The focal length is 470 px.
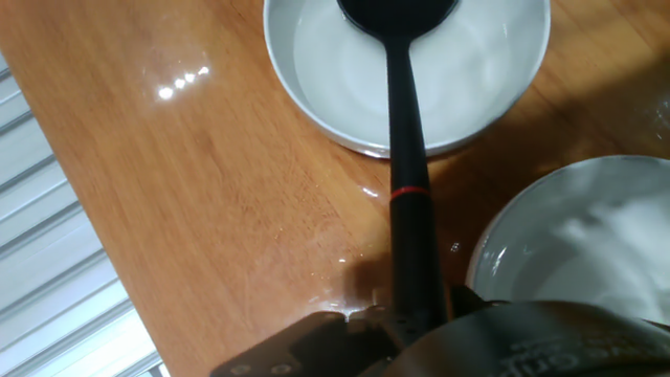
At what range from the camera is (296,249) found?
1.172ft

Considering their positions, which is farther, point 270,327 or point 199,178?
point 199,178

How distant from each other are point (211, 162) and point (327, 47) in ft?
0.417

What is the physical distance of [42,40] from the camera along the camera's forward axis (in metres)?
0.404

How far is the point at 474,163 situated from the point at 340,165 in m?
0.102

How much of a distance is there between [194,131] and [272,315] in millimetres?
158

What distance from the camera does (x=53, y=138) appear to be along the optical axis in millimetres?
387

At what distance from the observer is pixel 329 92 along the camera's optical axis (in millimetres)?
351

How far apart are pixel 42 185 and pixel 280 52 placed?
226 millimetres

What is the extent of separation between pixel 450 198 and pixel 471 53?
0.108 m

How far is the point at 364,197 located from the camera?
1.186 ft

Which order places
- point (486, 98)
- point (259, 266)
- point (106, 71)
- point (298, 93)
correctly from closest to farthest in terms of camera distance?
point (298, 93) → point (486, 98) → point (259, 266) → point (106, 71)

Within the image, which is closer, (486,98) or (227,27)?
(486,98)

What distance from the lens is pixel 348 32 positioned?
367 mm

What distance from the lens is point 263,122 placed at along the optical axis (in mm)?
378

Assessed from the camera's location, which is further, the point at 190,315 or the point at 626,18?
the point at 626,18

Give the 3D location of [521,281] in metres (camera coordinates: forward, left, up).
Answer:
(0.330, -0.125, -0.063)

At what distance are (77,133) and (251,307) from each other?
0.201m

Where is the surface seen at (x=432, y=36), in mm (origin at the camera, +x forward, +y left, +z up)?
(358, -69, 117)

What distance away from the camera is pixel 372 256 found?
1.158ft

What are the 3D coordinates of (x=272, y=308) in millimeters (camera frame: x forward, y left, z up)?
(350, 51, -87)

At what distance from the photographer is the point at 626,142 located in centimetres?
35.7

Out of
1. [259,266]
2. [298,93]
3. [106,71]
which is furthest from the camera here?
[106,71]
